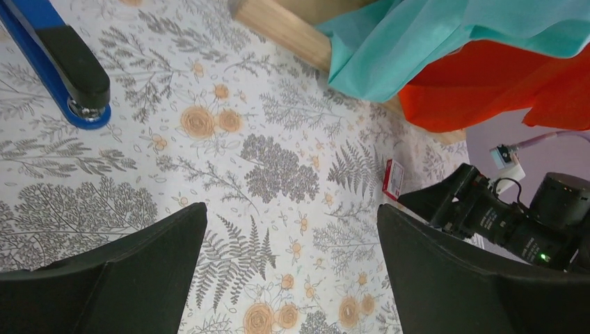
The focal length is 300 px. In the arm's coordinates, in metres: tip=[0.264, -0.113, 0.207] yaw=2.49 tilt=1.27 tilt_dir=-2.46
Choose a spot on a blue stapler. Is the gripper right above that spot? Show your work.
Blue stapler: at (58, 53)
Spot straight below the gripper: (175, 238)
Offset right in the image ≈ -0.121 m
Offset up in the image ≈ 0.127 m
Image right, in the arm's axes = (cos(yaw), sin(yaw)) = (cos(2.49), sin(2.49)) = (-0.795, 0.606)
Image up, in the arm's axes = (-sin(yaw), cos(yaw)) = (-0.606, -0.795)
Move = offset right × image right + offset up × image up = -0.121 × (-0.795, 0.606) + 0.127 × (-0.606, -0.795) = (0.019, -0.174) m
Target = tip + move = (0.264, -0.113) + (0.019, -0.174) = (0.283, -0.287) m
Length of the move = √(0.019² + (-0.174)²) = 0.175 m
Lined up (within 0.02 m)? 0.175 ≥ 0.02, so no
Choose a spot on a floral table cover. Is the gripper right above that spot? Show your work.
Floral table cover: at (232, 135)
Spot straight below the gripper: (175, 238)
Offset right in the image ≈ 0.054 m
Offset up in the image ≈ 0.128 m
Image right, in the arm's axes = (cos(yaw), sin(yaw)) = (cos(2.49), sin(2.49)) = (-0.795, 0.606)
Image up, in the arm's axes = (-sin(yaw), cos(yaw)) = (-0.606, -0.795)
Move = offset right × image right + offset up × image up = 0.054 × (-0.795, 0.606) + 0.128 × (-0.606, -0.795) = (-0.120, -0.069) m
Target = tip + move = (0.264, -0.113) + (-0.120, -0.069) = (0.144, -0.182) m
Length of the move = √((-0.120)² + (-0.069)²) = 0.138 m
Lined up (within 0.02 m)? 0.138 ≥ 0.02, so no
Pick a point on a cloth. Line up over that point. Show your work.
Cloth: at (389, 37)
Spot straight below the gripper: (175, 238)
Offset right in the image ≈ 0.223 m
Offset up in the image ≈ 0.280 m
Image right, in the arm's axes = (cos(yaw), sin(yaw)) = (cos(2.49), sin(2.49)) = (-0.795, 0.606)
Image up, in the arm's axes = (-sin(yaw), cos(yaw)) = (-0.606, -0.795)
Move = offset right × image right + offset up × image up = 0.223 × (-0.795, 0.606) + 0.280 × (-0.606, -0.795) = (-0.347, -0.087) m
Target = tip + move = (0.264, -0.113) + (-0.347, -0.087) = (-0.083, -0.200) m
Length of the move = √((-0.347)² + (-0.087)²) = 0.358 m
Lined up before the move (within 0.02 m)? 0.358 ≥ 0.02, so no
